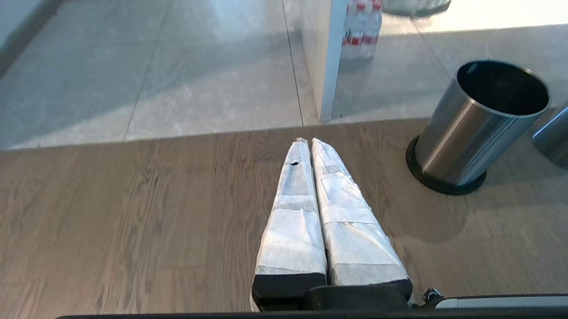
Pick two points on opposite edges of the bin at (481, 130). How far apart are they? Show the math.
Actual size: about 19.2 cm
Endpoints: (441, 97), (504, 150)
Apparent size = sqrt((504 - 441)^2 + (150 - 97)^2) = 82 px
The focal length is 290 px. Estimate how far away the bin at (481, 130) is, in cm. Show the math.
Distance = focal length * actual size / apparent size = 290 * 19.2 / 82 = 67.9 cm
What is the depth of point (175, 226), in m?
0.781
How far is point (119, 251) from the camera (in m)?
0.743
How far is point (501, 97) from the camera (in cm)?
73.3
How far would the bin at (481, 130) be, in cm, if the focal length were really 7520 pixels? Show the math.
Distance = focal length * actual size / apparent size = 7520 * 19.2 / 82 = 1760.8 cm
